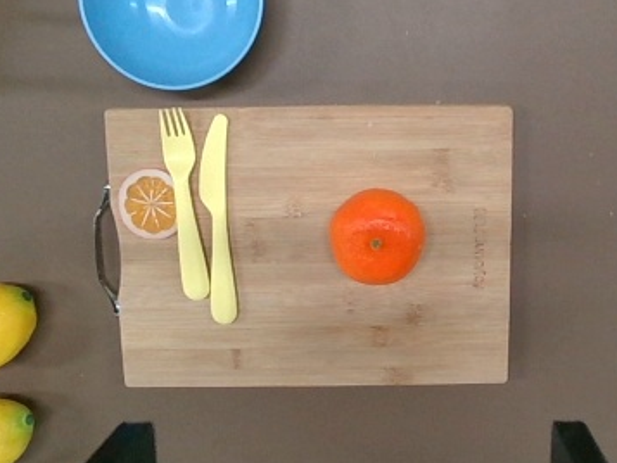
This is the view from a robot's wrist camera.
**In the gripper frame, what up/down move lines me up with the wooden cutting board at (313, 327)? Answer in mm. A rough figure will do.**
The TCP, moving up or down in the gripper's own frame to center on the wooden cutting board at (313, 327), needs to go 94 mm down.

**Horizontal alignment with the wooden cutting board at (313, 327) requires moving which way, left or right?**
Easy: left.

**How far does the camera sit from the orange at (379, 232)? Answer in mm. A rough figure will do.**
Around 496 mm.

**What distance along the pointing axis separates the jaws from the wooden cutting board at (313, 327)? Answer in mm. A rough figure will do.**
The wooden cutting board at (313, 327) is 396 mm ahead.

